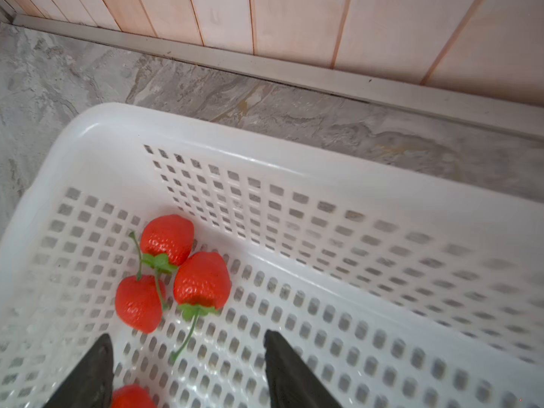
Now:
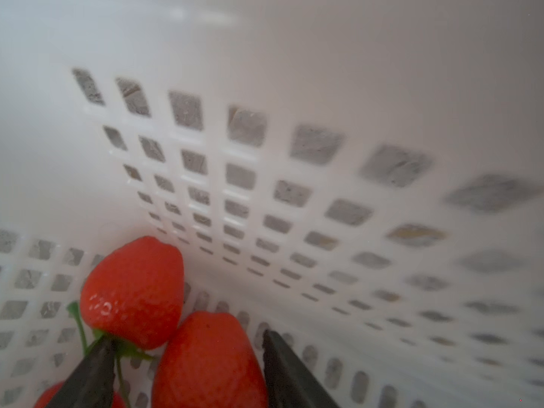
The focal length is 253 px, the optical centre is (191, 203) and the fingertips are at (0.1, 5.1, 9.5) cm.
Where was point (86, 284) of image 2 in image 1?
[142, 233]
